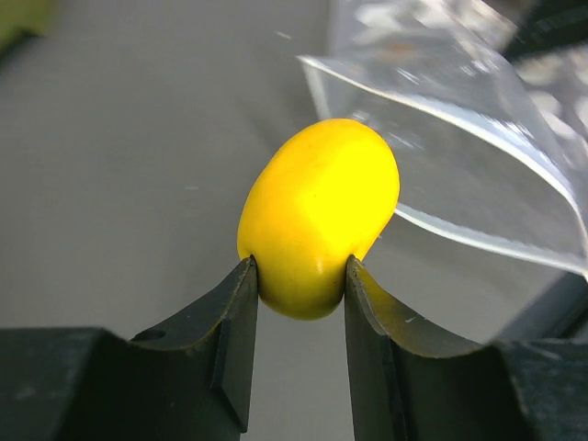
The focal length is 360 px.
the yellow oval fruit grip opening: 0.05 metres
camera depth of the yellow oval fruit: 0.13 metres
the yellow oval fruit span: 0.09 metres
